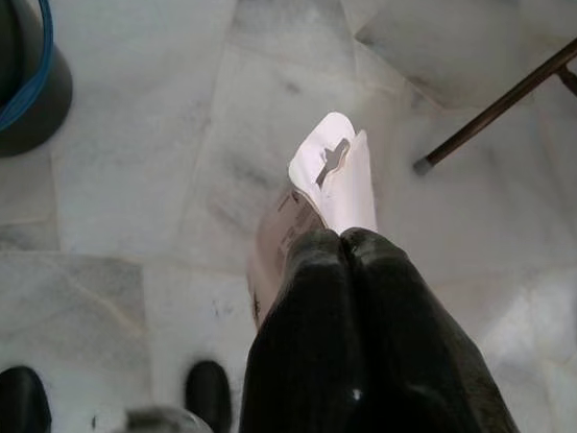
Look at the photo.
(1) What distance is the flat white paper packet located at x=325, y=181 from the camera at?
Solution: 13 cm
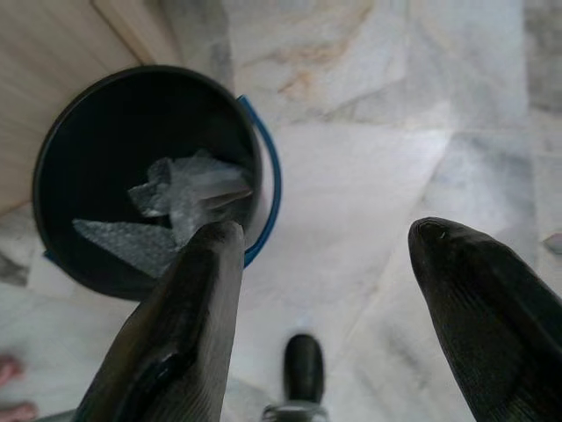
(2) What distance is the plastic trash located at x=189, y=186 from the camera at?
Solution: 61 cm
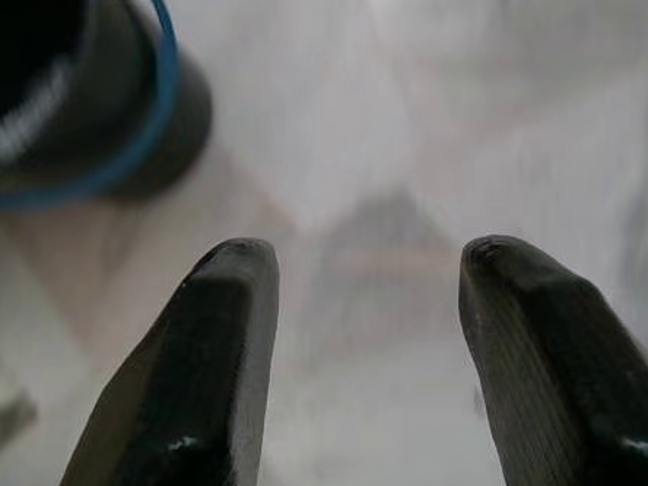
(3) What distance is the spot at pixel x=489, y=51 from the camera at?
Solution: 64 cm
